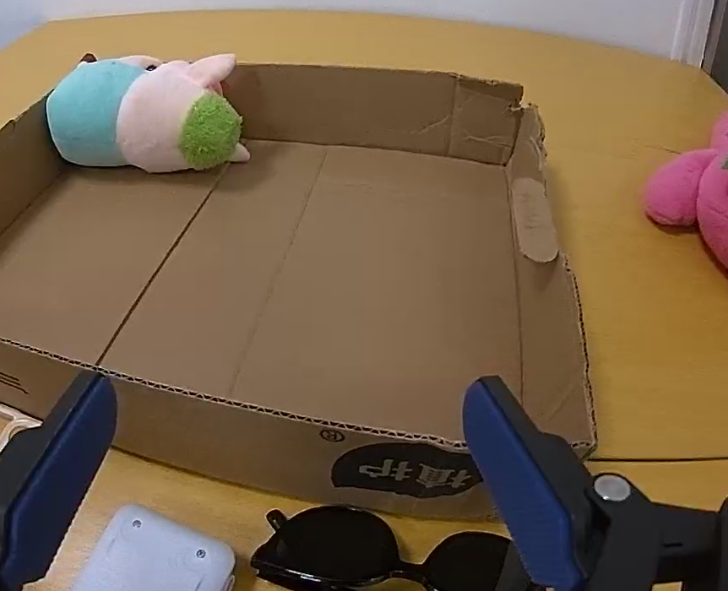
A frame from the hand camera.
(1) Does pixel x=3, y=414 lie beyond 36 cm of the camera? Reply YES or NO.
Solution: NO
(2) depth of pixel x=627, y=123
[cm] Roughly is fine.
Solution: Roughly 58 cm from the viewpoint.
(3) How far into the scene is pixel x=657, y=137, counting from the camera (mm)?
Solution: About 560 mm.
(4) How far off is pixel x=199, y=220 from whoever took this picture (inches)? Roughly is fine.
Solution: Estimated at 16 in.
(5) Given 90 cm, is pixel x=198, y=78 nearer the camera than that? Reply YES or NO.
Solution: YES
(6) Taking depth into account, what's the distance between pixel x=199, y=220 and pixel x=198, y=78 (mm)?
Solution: Roughly 124 mm.
